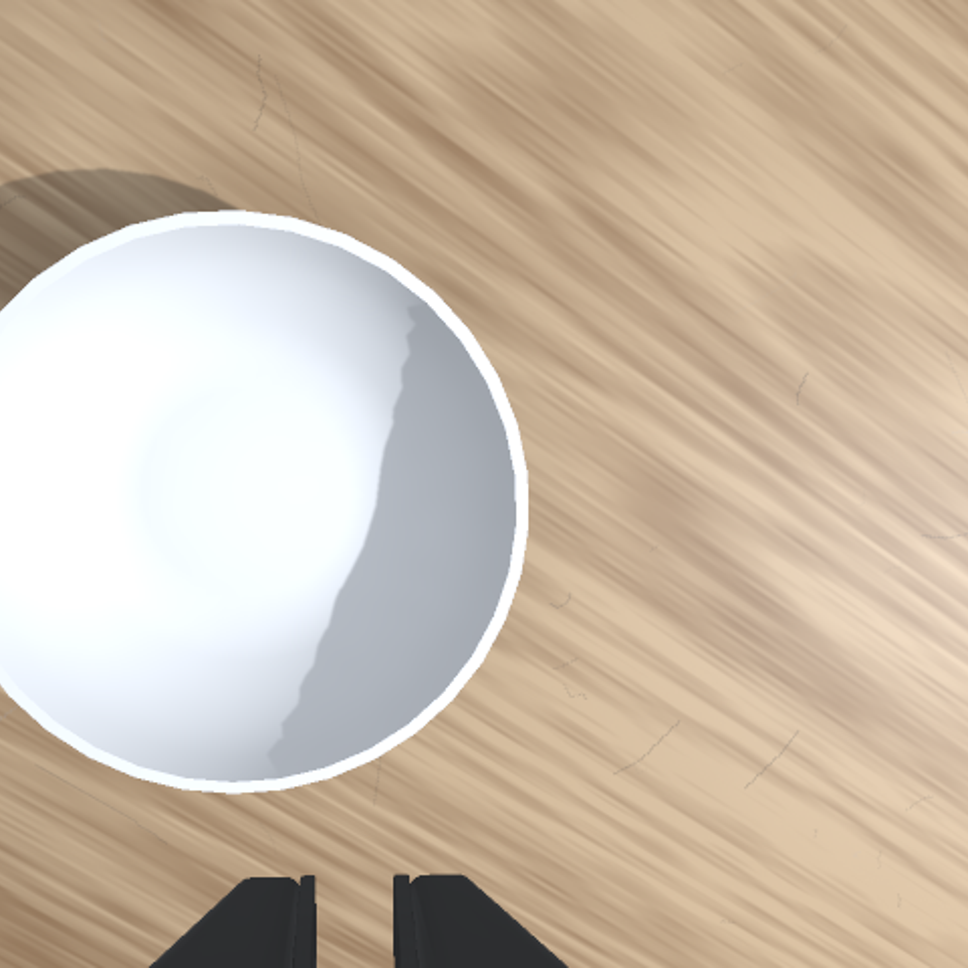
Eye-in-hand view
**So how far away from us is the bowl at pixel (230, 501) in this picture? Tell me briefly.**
Roughly 24.7 cm.

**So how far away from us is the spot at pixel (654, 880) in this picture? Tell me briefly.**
Roughly 27.8 cm.

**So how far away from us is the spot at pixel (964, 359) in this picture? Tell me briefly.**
Roughly 25.6 cm.

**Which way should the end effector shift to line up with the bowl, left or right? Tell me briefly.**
Easy: left.

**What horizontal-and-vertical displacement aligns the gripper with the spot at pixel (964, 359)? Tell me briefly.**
Roughly 17.0 cm right and 6.4 cm up.

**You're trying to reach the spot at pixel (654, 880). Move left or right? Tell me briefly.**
The answer is right.

